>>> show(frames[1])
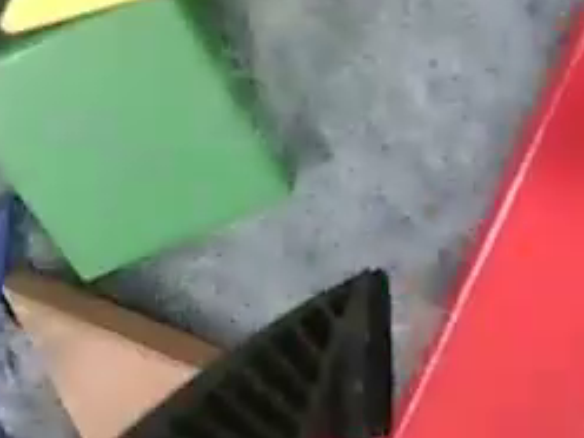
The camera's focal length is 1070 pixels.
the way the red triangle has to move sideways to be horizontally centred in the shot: left.
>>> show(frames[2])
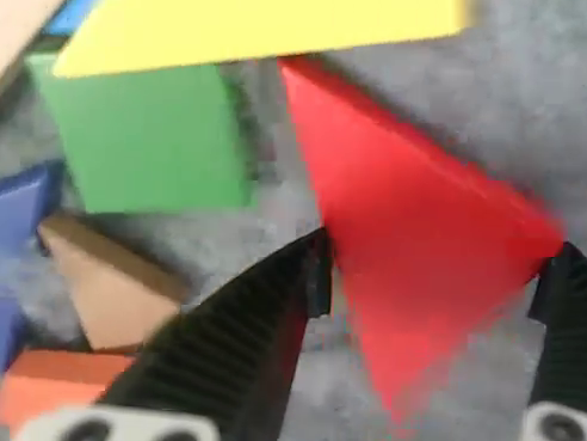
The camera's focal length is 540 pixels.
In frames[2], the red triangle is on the right.
